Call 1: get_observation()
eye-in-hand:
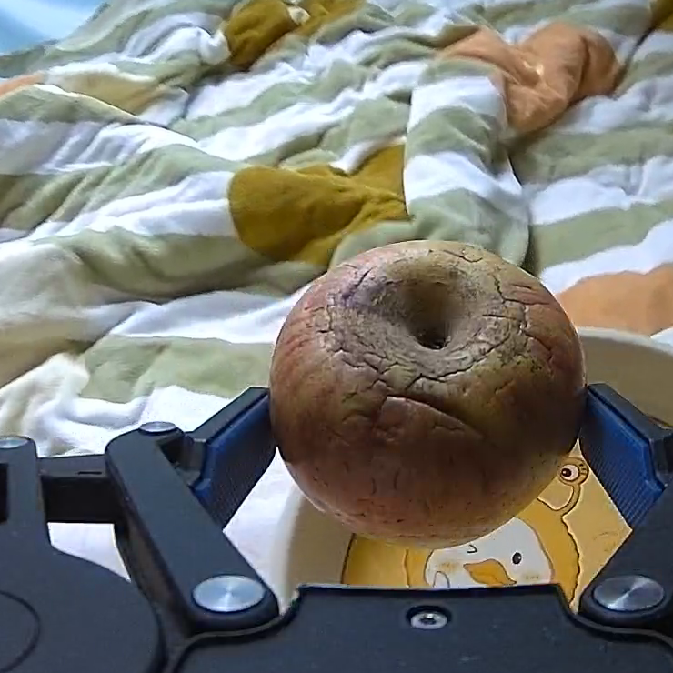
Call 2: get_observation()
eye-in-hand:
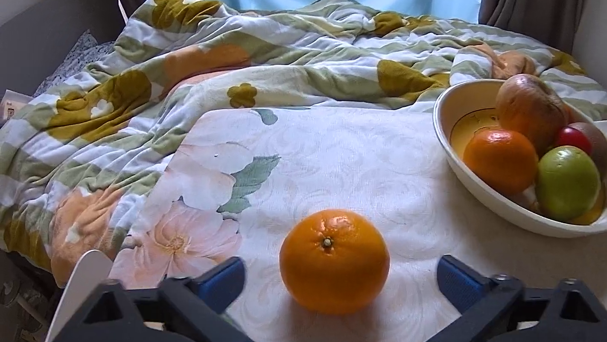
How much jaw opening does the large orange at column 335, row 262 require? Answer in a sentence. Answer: I'd estimate 6 cm.
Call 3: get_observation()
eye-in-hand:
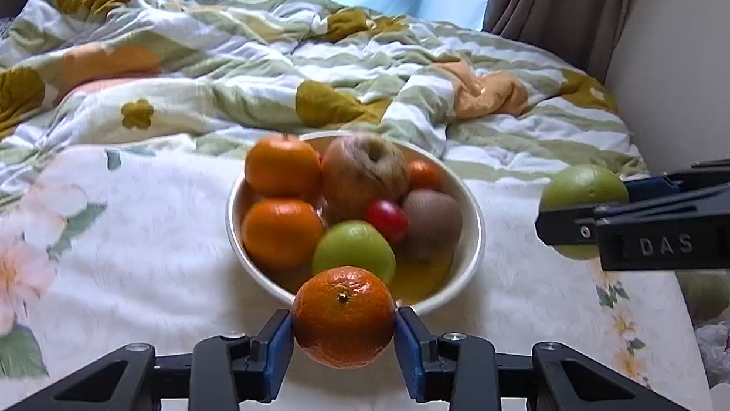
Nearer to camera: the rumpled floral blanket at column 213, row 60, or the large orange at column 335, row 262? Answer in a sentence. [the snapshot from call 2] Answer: The large orange is closest.
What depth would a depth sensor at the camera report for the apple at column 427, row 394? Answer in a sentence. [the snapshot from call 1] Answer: It's about 11 cm away.
